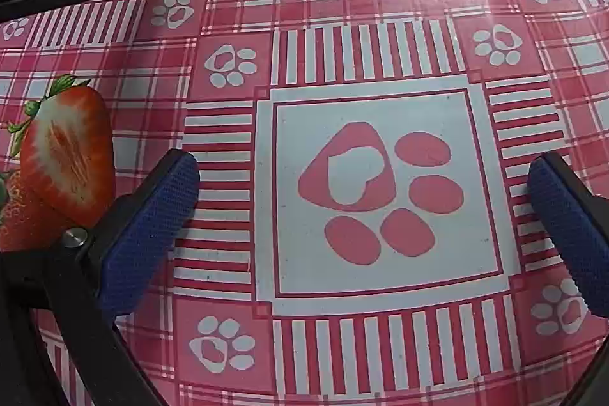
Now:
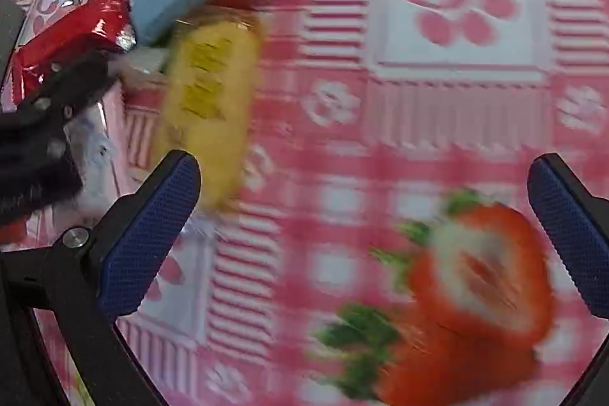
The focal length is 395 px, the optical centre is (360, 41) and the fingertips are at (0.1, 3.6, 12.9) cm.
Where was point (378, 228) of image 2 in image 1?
[14, 107]
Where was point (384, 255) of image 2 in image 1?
[12, 127]
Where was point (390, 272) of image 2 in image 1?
[12, 139]
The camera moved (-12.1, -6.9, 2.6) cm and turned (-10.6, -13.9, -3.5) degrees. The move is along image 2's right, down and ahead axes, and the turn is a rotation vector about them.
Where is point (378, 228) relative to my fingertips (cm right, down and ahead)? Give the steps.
Match in image 1: (14, 107)
Lens distortion: too large to triangulate
Depth by eye ≈ 12.4 cm
Right of the camera ≈ 0.6 cm
Down from the camera ≈ 6.4 cm
Offset = (right, down, depth) - fingertips = (0.6, 6.4, 12.4) - (0.1, 3.6, 12.9) = (0.5, 2.8, -0.5) cm
Is that point where the fingertips would close? no
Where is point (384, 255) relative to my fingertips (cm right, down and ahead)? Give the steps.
Match in image 1: (12, 127)
Lens distortion: too large to triangulate
Depth by eye ≈ 12.0 cm
Right of the camera ≈ 0.8 cm
Down from the camera ≈ 7.3 cm
Offset = (right, down, depth) - fingertips = (0.8, 7.3, 12.0) - (0.1, 3.6, 12.9) = (0.7, 3.7, -0.9) cm
Is that point where the fingertips would close? no
